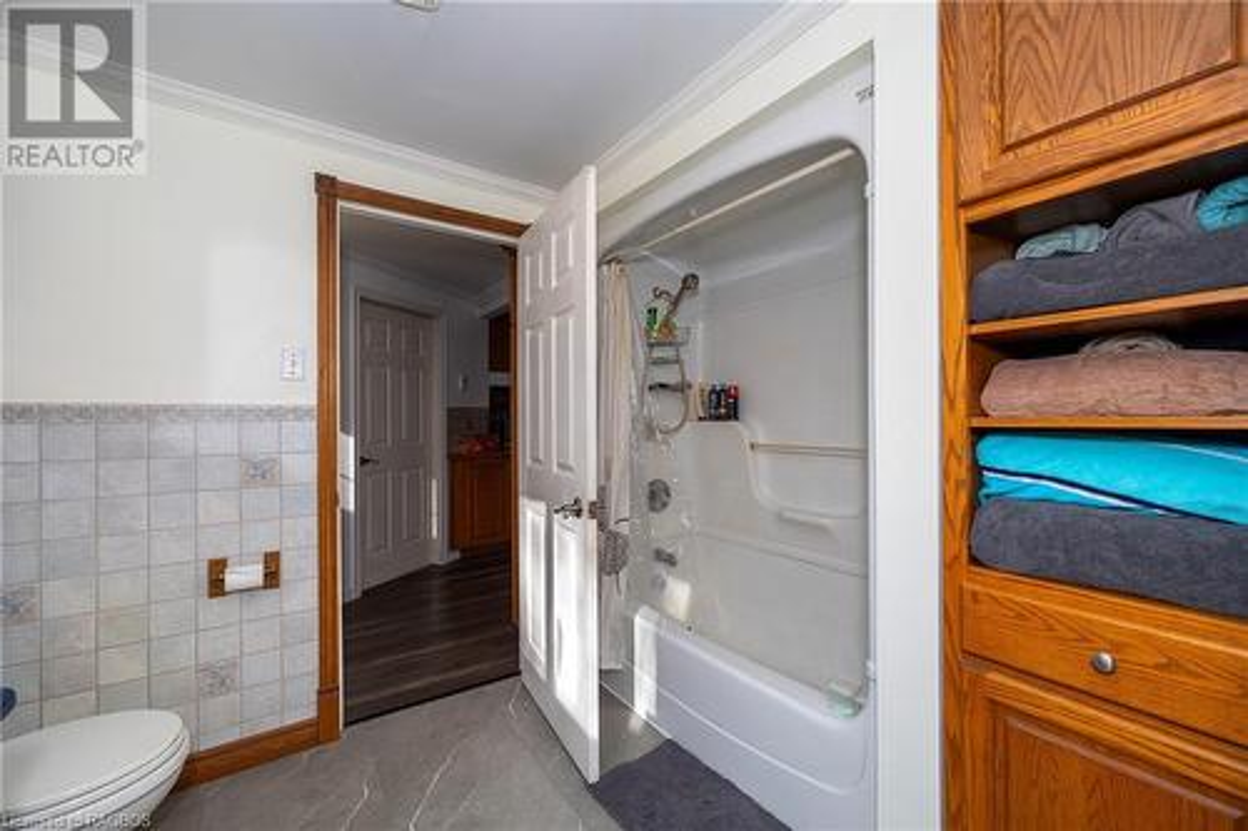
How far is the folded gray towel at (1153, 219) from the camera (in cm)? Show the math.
Edges: (1103, 245), (1203, 193)
True span ≈ 18.0 cm
Span in pixels = √((1203 − 1103)² + (245 − 193)²) = 113 px
Focal length ≈ 510 px
Distance from the camera = focal length × true span ÷ span in pixels = 510 × 18.0 ÷ 113 = 81.2 cm
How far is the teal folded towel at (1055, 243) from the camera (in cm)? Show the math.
Edges: (1016, 248), (1106, 239)
True span ≈ 16.6 cm
Span in pixels = √((1106 − 1016)² + (248 − 239)²) = 90 px
Distance from the camera = focal length × true span ÷ span in pixels = 510 × 16.6 ÷ 90 = 94.1 cm
